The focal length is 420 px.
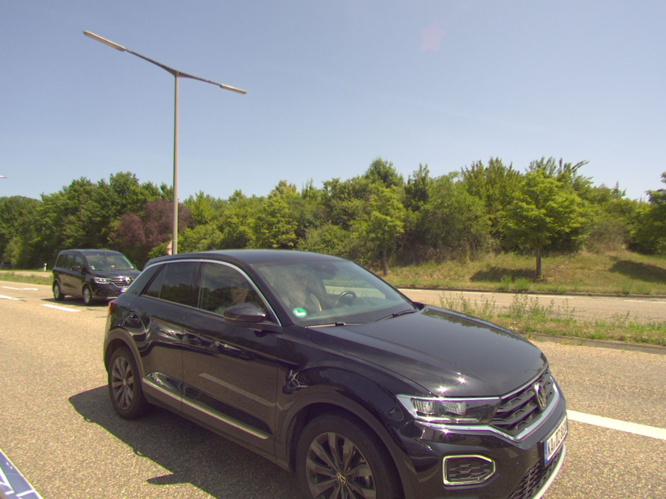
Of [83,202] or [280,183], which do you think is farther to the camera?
[83,202]

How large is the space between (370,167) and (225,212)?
17.8 m

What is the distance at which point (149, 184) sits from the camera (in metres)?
50.3

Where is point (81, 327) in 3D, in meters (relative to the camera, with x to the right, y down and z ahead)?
(-5.47, 1.65, 9.00)

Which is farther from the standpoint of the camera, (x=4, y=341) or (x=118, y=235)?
(x=118, y=235)

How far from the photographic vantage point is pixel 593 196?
31838mm

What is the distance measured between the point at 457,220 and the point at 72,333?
25.0 metres

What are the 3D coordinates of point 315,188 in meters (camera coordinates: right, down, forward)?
(-1.86, -6.41, 45.44)

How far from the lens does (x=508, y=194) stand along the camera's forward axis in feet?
102

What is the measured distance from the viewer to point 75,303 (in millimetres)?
13520

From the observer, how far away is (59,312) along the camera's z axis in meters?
11.6

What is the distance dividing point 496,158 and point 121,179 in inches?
1907

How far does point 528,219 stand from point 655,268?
33.9 ft

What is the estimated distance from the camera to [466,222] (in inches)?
1148

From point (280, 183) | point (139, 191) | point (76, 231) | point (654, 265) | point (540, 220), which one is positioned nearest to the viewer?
point (540, 220)

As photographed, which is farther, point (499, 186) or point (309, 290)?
point (499, 186)

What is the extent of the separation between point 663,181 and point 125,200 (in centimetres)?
5621

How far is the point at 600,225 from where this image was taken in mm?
31455

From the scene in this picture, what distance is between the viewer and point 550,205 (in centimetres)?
2331

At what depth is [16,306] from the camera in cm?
1338

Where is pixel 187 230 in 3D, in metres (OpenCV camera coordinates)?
(-16.90, -2.17, 48.22)

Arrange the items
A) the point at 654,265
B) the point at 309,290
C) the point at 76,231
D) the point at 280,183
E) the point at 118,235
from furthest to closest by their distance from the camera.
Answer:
the point at 76,231, the point at 280,183, the point at 118,235, the point at 654,265, the point at 309,290

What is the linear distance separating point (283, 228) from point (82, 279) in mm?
21703
